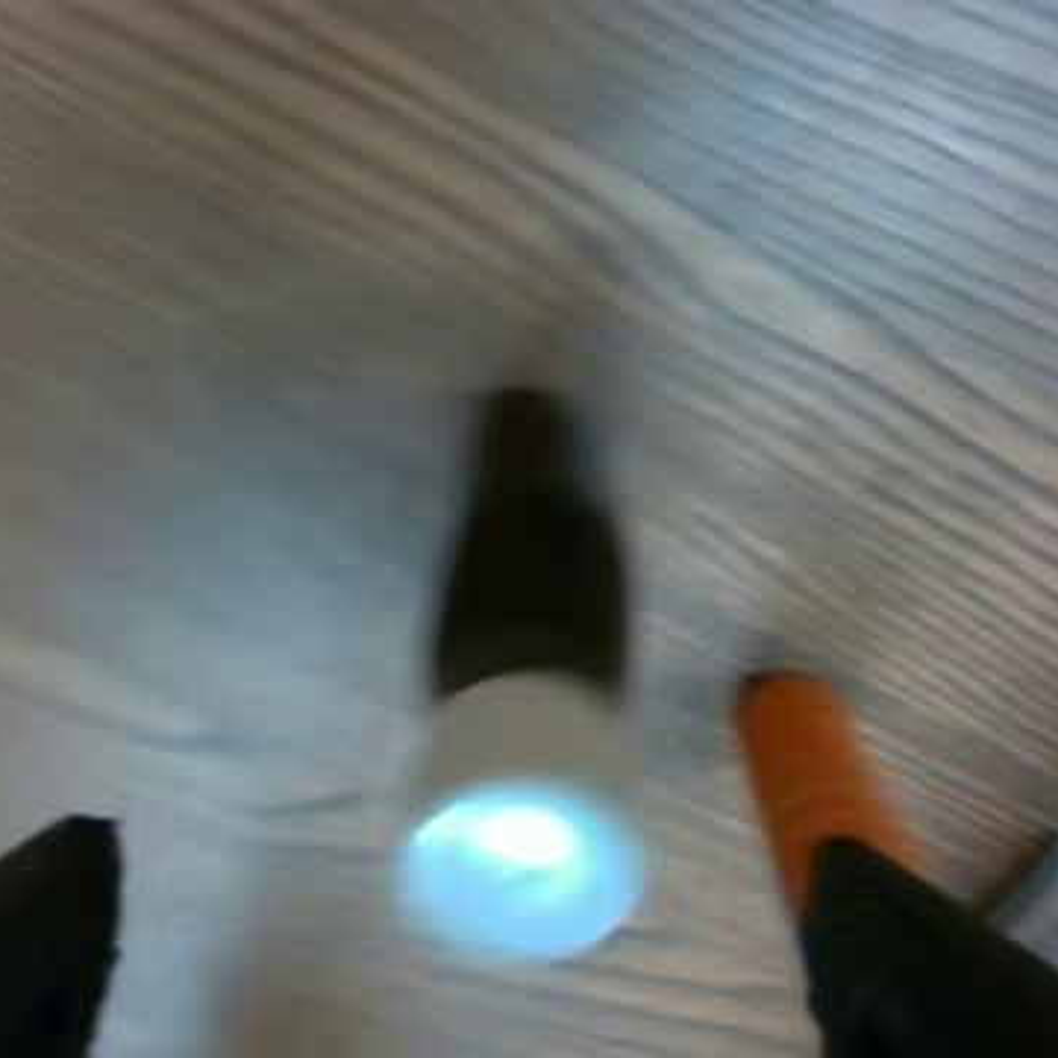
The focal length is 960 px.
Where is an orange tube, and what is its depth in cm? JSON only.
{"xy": [824, 803], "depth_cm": 18.8}
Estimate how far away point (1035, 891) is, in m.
0.240
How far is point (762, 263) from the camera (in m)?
0.186
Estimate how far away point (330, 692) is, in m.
0.237
